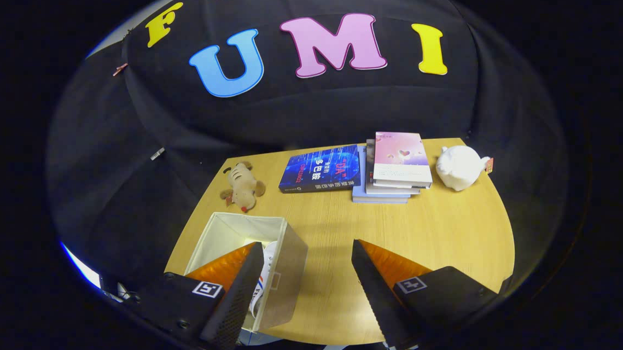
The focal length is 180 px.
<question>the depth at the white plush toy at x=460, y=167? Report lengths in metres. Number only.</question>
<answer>0.376</answer>
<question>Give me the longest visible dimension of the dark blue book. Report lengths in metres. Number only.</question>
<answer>0.270</answer>
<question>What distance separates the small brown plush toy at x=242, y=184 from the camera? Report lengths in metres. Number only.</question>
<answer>0.620</answer>
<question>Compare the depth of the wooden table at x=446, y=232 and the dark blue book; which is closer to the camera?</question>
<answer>wooden table</answer>
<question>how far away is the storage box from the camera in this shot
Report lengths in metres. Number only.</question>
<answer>0.429</answer>
